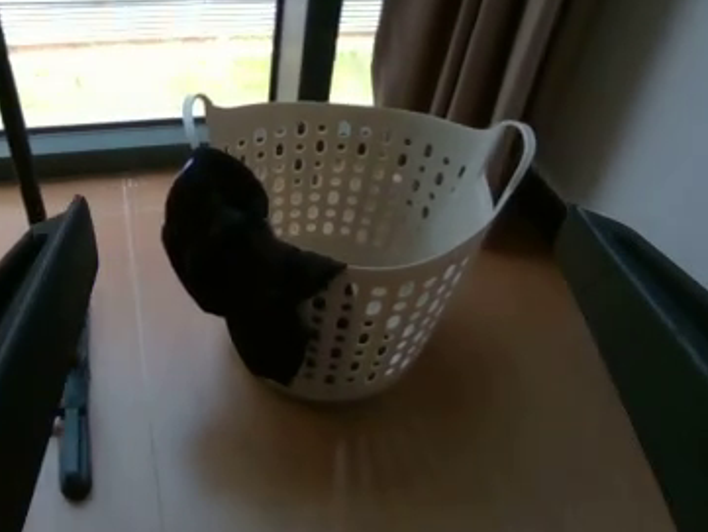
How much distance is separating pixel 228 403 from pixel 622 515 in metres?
0.53

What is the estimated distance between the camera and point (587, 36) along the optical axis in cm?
114.2

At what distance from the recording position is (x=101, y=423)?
80.5 centimetres

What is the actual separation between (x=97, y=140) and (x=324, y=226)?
1.557 ft

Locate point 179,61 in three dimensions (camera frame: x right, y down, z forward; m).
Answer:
(-0.338, -0.396, 1.198)

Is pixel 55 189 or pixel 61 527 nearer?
pixel 61 527

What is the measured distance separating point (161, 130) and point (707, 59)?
0.91 meters

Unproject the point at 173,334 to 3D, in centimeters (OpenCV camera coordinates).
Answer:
(-26.9, 10.2, 92.8)

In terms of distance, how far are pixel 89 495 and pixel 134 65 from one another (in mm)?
791

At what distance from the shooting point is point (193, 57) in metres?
1.21

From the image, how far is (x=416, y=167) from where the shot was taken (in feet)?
3.30

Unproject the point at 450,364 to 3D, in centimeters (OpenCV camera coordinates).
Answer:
(14.1, 14.7, 98.8)

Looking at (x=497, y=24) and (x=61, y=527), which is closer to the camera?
(x=61, y=527)

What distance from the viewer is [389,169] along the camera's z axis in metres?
1.03

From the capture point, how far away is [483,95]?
1.10 m

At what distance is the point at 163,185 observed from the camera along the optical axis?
3.841 feet

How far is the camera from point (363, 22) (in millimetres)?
1228

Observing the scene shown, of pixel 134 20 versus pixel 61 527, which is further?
pixel 134 20

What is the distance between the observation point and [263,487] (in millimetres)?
787

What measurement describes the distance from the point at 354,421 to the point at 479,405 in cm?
18.8

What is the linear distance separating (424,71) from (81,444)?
815mm
